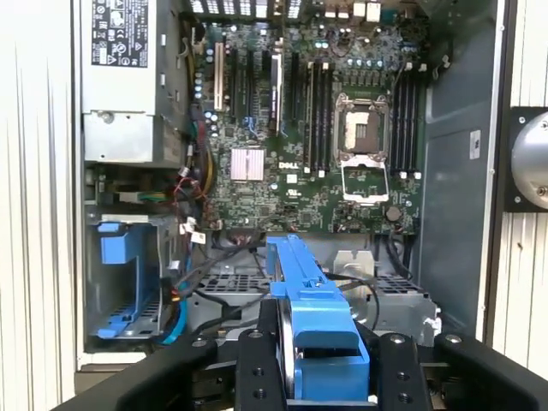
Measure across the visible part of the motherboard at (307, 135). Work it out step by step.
Physical size ≈ 29.0 cm
Opposite edges: (306, 231), (310, 20)
Size in the image = sqrt((310 - 306)^2 + (231 - 20)^2) = 211 px
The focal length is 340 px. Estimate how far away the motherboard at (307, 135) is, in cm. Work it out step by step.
Depth = focal length * physical size / size in the image = 340 * 29.0 / 211 = 46.7 cm
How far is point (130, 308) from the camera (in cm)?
38.5
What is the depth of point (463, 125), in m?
0.39
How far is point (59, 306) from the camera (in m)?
0.48
